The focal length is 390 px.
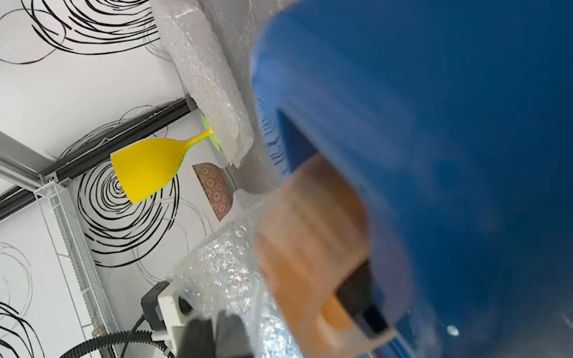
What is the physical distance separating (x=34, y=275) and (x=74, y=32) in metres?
0.56

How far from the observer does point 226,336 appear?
89mm

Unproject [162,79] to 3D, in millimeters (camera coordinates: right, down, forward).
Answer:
(-285, -210, 837)

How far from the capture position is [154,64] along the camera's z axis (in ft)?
2.54

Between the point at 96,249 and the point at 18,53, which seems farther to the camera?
the point at 96,249

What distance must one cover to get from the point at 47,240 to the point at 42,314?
0.15 metres

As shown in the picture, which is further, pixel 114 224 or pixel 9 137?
pixel 114 224

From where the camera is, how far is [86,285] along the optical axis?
2.562 ft

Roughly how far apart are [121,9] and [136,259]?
0.54 metres

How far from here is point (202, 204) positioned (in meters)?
0.94

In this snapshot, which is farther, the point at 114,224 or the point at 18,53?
the point at 114,224

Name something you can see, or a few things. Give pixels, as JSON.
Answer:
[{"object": "brown tape ring", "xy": [312, 279]}]

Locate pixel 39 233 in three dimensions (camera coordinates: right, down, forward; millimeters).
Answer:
(-586, 125, 862)

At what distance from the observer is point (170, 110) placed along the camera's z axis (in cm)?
95.1

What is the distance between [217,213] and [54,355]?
482 mm

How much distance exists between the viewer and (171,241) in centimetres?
91.3

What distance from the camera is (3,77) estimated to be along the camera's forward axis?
1.845ft

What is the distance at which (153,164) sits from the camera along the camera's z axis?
57.5 cm
